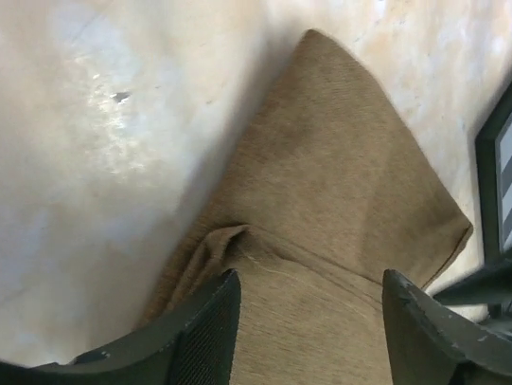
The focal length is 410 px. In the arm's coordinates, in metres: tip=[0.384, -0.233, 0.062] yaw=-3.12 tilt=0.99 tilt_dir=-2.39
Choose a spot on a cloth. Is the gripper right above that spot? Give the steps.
Cloth: at (330, 209)
Going straight down, the gripper lands at: (241, 255)
Offset right in the image ≈ 0.059 m
Offset up in the image ≈ 0.010 m
Image right, in the arm's axes = (cos(yaw), sin(yaw)) = (cos(-3.12), sin(-3.12)) = (-1.000, -0.022)
Image up, in the arm's axes = (-sin(yaw), cos(yaw)) = (0.022, -1.000)
Move = offset right × image right + offset up × image up = 0.059 × (-1.000, -0.022) + 0.010 × (0.022, -1.000) = (-0.059, -0.011) m
Goal = tip + move = (0.384, -0.233) + (-0.059, -0.011) = (0.325, -0.244) m
Distance to move = √((-0.059)² + (-0.011)²) = 0.060 m
Lined up (within 0.02 m)? 0.060 ≥ 0.02, so no
